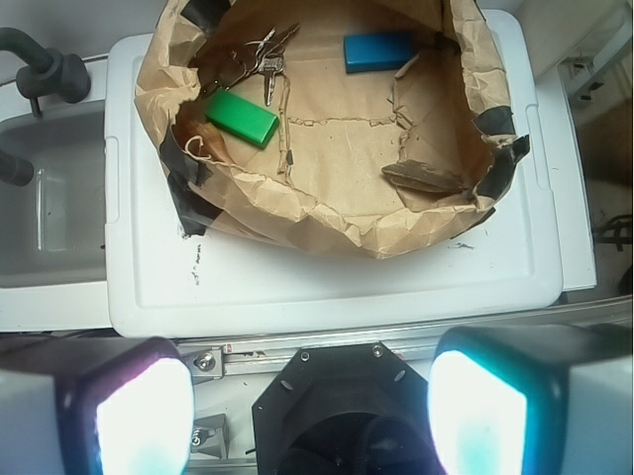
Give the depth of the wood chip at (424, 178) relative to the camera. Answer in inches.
It's about 10.9 in away.

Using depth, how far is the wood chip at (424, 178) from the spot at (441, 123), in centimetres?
Roughly 6.4 cm in a straight line.

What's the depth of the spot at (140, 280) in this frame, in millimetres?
Depth: 305 mm.

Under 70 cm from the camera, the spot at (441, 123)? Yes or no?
Yes

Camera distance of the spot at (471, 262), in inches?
11.5 in.

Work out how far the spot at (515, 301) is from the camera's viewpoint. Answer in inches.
Roughly 11.3 in.

